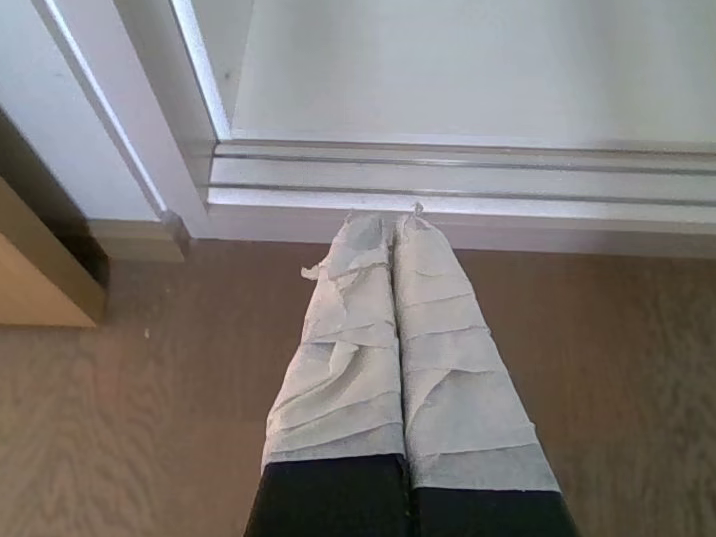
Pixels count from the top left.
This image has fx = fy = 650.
(1) What's the straight distance from pixel column 151, row 471 over to pixel column 676, row 297, in mm? Roughly is fine.
Solution: approx. 589 millimetres
(2) What's the straight distance from pixel column 645, row 38 over to pixel column 192, row 43, in mm? Roughly is fine.
Solution: approx. 540 millimetres
(3) What's the straight distance from pixel column 24, row 471 over to pixel column 117, row 62, in mm? Roughly is fine.
Solution: approx. 419 millimetres
(4) How far from the camera would you say pixel column 192, row 43 is, in mm? Roughly is fine.
Solution: approx. 603 millimetres
(5) Estimate how far from the lens pixel column 676, row 297 is. In mm, please. Roughly is fine.
Solution: approx. 732 millimetres
(6) Give me the difference in range between pixel column 24, row 471 and pixel column 117, row 62, the first being farther. In mm, please. Roughly is fine.
Solution: approx. 150 millimetres
(7) Could you estimate how far pixel column 151, row 471 is from the camera, in mm? Roughly is fine.
Solution: approx. 636 millimetres
(8) Is pixel column 707, row 179 out past 600 millimetres from the camera? Answer yes or no.
Solution: yes
